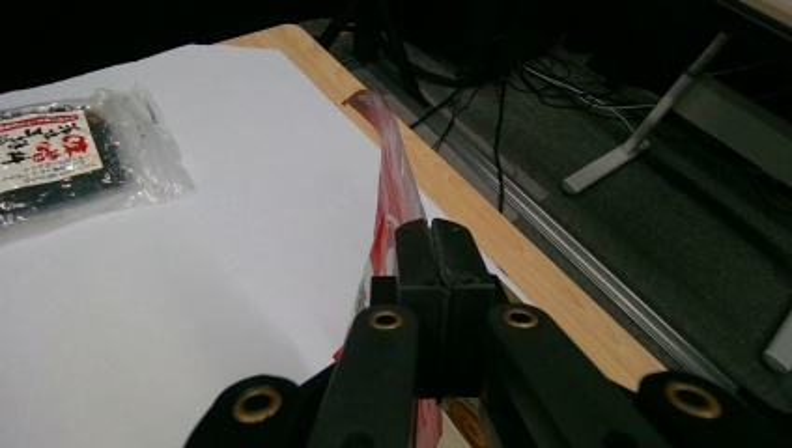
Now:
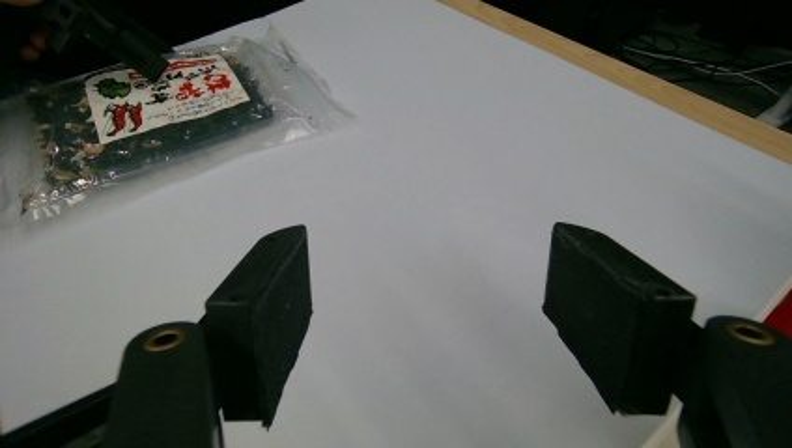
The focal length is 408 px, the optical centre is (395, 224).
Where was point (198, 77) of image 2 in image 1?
[57, 137]
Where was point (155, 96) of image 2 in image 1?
[12, 155]
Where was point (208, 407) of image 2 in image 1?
on the gripper
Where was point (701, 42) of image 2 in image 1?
[589, 72]
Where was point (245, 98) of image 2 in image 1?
[99, 164]
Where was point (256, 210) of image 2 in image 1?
[95, 270]
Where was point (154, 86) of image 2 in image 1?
[11, 143]
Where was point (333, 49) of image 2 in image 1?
[193, 111]
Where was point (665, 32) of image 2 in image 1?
[563, 58]
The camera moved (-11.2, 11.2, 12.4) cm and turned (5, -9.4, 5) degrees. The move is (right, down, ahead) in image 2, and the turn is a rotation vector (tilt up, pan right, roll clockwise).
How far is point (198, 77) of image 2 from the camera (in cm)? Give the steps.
In image 1: (57, 137)
Lens distortion: small
Without the rotation = (57, 137) rotated by (-5, 9.4, -5) degrees = (156, 204)
Parallax in y = 204 − 77 = 127 px
Pixels from centre = 204 − 224 = -20 px
Depth = (focal length × move down − pixels from centre × move ahead) ÷ parallax = (408 × 11.2 − (-20) × 12.4) ÷ 127 = (4569.6 − (-248)) ÷ 127 = 4817.6 ÷ 127 = 37.9 cm
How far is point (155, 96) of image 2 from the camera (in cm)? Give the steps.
In image 1: (12, 155)
Lens distortion: small
Without the rotation = (12, 155) rotated by (-5, 9.4, -5) degrees = (122, 224)
Parallax in y = 224 − 96 = 128 px
Pixels from centre = 224 − 224 = 0 px
Depth = (focal length × move down − pixels from centre × move ahead) ÷ parallax = (408 × 11.2 − 0 × 12.4) ÷ 128 = (4569.6 − 0) ÷ 128 = 4569.6 ÷ 128 = 35.7 cm
